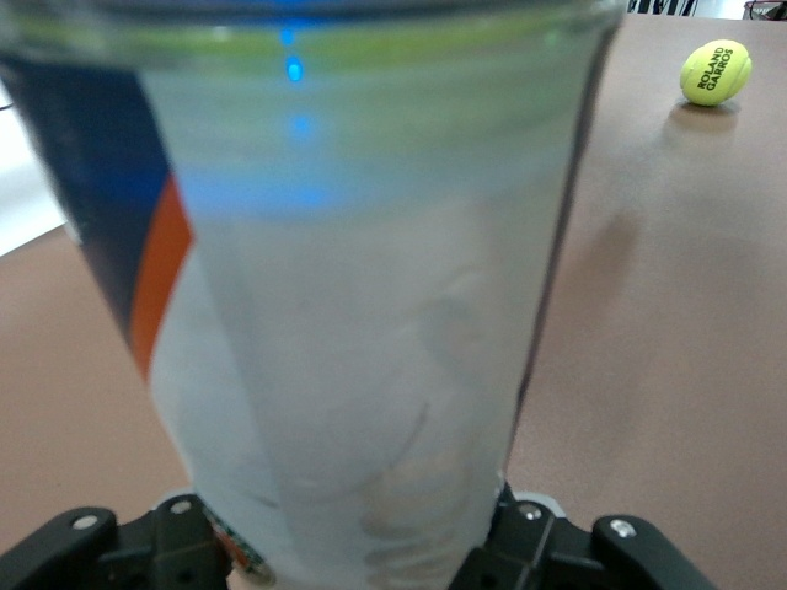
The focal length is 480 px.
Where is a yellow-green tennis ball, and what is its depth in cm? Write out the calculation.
Pixel: (717, 70)
Opposite edges: (702, 46), (728, 97)
Apparent size = sqrt((728 - 702)^2 + (97 - 46)^2) = 57 px
True size: about 6.6 cm
Depth = focal length * true size / apparent size = 480 * 6.6 / 57 = 55.6 cm
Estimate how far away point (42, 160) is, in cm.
7.9
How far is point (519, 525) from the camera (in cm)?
10.8
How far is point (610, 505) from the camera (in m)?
0.211
